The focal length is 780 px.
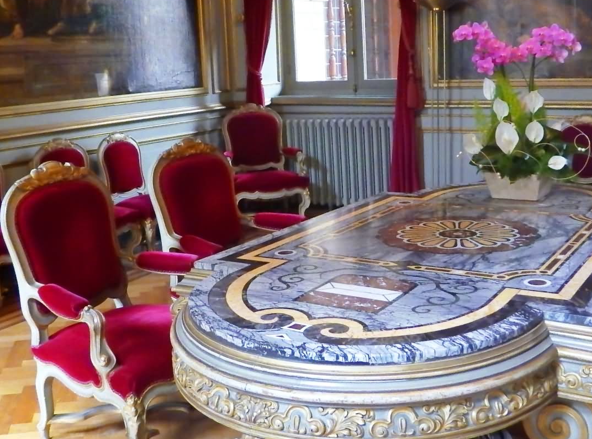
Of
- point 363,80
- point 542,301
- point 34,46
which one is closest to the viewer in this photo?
point 542,301

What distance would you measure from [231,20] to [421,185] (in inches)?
89.0

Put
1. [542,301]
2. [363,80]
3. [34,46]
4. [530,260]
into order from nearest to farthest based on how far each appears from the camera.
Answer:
[542,301] < [530,260] < [34,46] < [363,80]

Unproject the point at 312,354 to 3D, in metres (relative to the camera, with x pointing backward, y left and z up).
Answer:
(-1.65, -0.03, -0.28)

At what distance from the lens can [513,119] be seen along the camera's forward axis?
2994mm

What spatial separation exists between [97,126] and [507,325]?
4.49m

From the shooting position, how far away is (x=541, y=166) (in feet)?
9.71

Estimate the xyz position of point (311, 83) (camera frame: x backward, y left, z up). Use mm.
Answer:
(-7014, -138, 1237)

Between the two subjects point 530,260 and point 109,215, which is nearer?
point 530,260

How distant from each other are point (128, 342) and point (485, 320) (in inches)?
54.6

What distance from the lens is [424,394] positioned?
159 cm

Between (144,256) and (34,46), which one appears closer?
(144,256)

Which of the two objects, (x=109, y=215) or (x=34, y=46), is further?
(x=34, y=46)

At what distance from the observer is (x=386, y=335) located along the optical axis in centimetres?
171

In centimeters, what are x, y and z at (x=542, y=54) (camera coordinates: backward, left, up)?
(-299, -96, 64)

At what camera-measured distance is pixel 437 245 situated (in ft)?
8.13

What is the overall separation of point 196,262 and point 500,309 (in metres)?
1.01

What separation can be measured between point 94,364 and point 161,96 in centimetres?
401

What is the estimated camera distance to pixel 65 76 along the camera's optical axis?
5487 mm

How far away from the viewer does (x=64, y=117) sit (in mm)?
5491

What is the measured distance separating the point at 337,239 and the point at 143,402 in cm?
84

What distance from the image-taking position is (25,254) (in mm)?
2660

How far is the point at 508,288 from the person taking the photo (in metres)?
2.01
